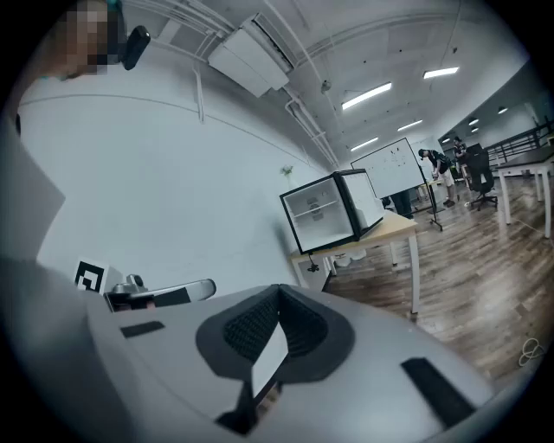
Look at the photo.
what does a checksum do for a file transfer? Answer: It lets you check that the data arrived without being corrupted.
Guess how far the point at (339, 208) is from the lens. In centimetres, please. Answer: 93.9
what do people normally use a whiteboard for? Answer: writing and sketching with dry-erase markers
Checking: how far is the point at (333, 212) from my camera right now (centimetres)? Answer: 104.3
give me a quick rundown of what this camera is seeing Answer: It's a fisheye view of a bright, white-walled room with a wood-look floor and exposed ducts on the ceiling. A black-framed box sits on a table in the middle, with a whiteboard and a few people further back on the right. Part of a grey gripper fills the bottom of the frame.
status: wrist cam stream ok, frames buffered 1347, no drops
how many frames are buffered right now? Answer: There are 1347 frames buffered.
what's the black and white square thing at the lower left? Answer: a printed fiducial marker
